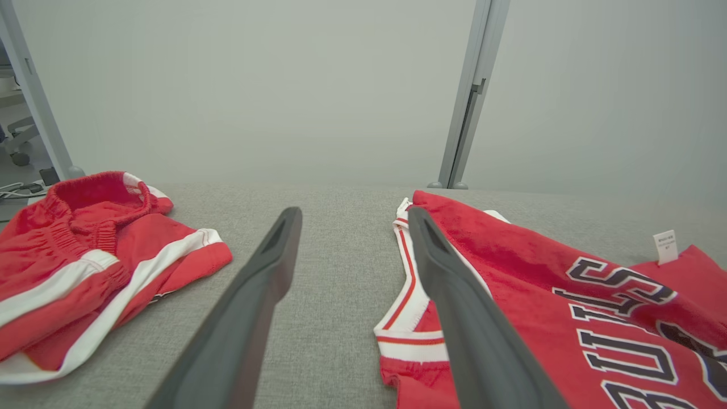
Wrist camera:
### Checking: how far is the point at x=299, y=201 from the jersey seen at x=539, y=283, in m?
Roughly 0.281 meters.

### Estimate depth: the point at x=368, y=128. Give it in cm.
Roughly 66.3 centimeters from the viewpoint.

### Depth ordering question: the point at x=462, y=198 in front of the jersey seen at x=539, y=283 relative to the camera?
no

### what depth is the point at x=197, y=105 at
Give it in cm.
Roughly 63.0 centimeters.

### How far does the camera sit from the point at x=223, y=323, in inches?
Approximately 2.4 inches.

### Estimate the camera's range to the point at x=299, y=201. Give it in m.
That's 0.370 meters.

